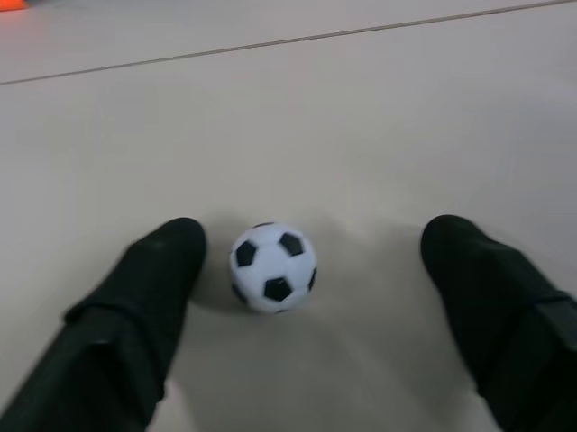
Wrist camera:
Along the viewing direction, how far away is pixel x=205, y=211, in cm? 11.5
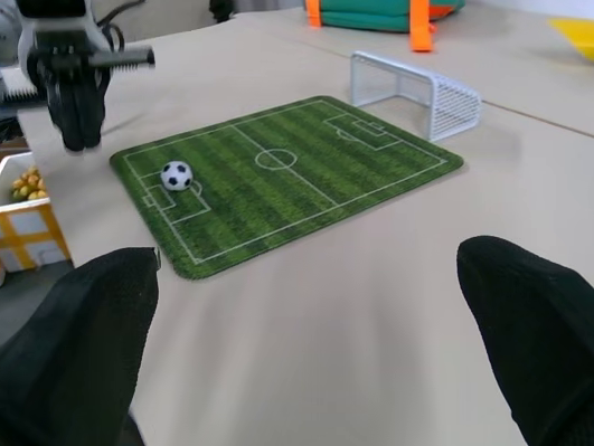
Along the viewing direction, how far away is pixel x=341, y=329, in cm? 21.7
